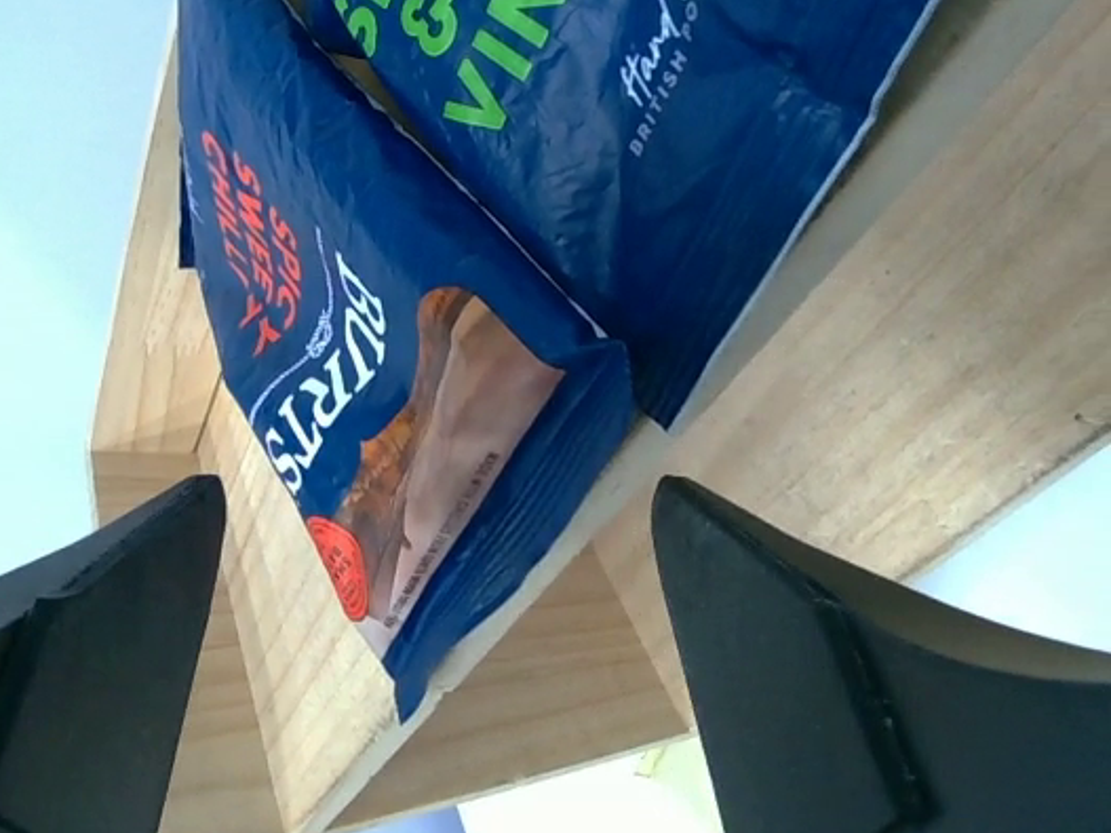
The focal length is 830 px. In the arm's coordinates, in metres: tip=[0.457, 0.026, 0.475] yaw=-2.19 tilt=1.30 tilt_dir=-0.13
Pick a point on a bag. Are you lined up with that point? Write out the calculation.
Bag: pixel (429, 395)
Spot straight below the gripper: (536, 495)
Error right in the picture ≈ -0.015 m
Error up in the picture ≈ 0.021 m
Picture right, in the arm's axes = (cos(yaw), sin(yaw)) = (cos(-2.19), sin(-2.19)) = (-0.580, -0.814)
Picture up, in the arm's axes = (-sin(yaw), cos(yaw)) = (0.814, -0.580)
Move = error right × picture right + error up × picture up = -0.015 × (-0.580, -0.814) + 0.021 × (0.814, -0.580) = (0.026, 0.000) m
Goal = tip + move = (0.457, 0.026) + (0.026, 0.000) = (0.483, 0.026) m
Distance to move = √(0.026² + 0.000²) = 0.026 m
Lined up (within 0.02 m)? 0.026 ≥ 0.02, so no
